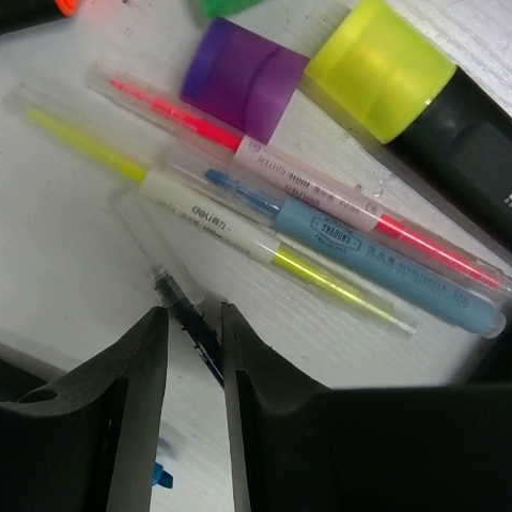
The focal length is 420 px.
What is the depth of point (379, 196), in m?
0.14
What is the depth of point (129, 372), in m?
0.09
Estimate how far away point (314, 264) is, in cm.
14.0
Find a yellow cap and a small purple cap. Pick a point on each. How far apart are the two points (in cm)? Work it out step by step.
Yellow cap: at (376, 66), depth ≈ 11.2 cm
Small purple cap: at (244, 79), depth ≈ 11.8 cm
Offset in the image plane ≈ 3.5 cm
Depth offset = 11.8 - 11.2 = 0.6 cm
Distance = √(offset in the image plane² + depth offset²) = √(3.5² + 0.6²) = 3.6 cm
